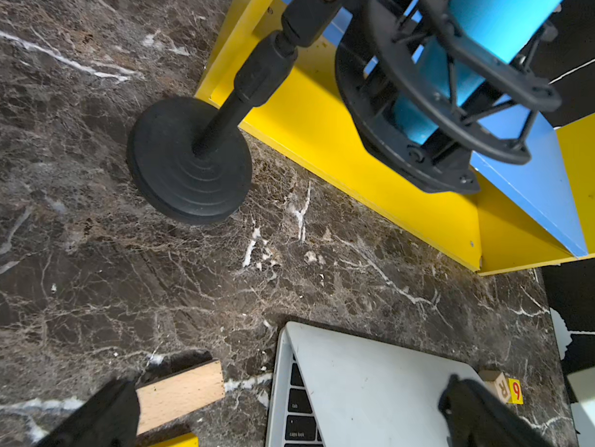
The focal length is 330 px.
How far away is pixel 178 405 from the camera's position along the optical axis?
0.733 feet

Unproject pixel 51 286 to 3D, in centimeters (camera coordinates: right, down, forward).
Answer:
(-15.8, 3.7, 20.8)

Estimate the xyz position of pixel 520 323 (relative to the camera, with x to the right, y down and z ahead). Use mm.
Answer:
(390, 162, 587)

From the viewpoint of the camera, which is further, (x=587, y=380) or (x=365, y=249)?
(x=365, y=249)

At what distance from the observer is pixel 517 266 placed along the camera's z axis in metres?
0.501

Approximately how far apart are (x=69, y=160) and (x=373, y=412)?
302mm

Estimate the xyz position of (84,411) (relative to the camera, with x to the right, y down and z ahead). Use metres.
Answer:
(-0.051, 0.042, 0.079)

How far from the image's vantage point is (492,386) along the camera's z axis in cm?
43.6

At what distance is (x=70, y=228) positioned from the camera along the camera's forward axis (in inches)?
8.73

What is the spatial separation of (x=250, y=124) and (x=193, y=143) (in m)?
0.078

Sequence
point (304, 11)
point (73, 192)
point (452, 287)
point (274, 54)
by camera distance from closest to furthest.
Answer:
point (304, 11), point (274, 54), point (73, 192), point (452, 287)

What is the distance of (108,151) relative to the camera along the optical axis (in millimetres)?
248

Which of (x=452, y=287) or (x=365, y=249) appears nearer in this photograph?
(x=365, y=249)

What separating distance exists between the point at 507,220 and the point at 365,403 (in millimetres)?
399

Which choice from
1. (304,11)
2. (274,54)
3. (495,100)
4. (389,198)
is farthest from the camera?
(389,198)

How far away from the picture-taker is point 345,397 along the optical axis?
0.277 meters

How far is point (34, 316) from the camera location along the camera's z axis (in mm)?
200

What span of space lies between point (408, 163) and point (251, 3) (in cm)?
16.5

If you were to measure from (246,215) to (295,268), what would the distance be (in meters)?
0.069

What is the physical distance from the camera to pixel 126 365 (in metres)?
0.222

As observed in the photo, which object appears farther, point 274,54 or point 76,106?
point 76,106

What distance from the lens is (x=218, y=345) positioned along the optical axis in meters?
0.263

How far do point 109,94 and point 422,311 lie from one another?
1.349ft
